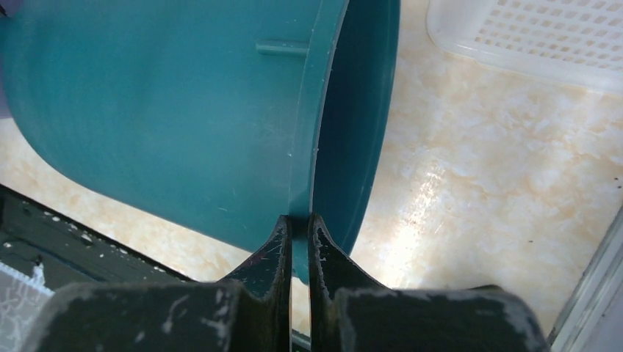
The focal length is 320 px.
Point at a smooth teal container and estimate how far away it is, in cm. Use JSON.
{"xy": [174, 95], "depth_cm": 16.3}
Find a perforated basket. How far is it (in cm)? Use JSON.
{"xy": [552, 39], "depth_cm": 28.1}
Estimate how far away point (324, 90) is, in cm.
12.6
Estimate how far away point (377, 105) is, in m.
0.281
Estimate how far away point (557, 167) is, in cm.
32.6
